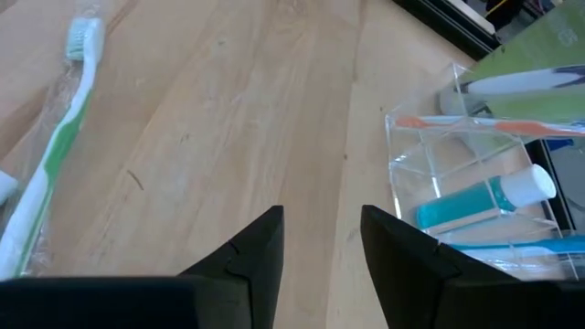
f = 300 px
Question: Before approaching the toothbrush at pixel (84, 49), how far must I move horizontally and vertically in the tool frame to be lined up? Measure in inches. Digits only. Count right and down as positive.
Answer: -5.1, -2.3

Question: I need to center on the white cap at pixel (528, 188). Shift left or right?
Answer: right

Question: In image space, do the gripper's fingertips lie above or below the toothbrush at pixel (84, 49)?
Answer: below

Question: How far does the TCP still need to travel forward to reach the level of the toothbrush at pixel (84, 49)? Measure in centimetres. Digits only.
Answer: 8.4

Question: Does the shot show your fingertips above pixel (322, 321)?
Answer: yes

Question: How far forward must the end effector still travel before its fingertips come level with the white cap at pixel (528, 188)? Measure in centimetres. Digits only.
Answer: 6.7

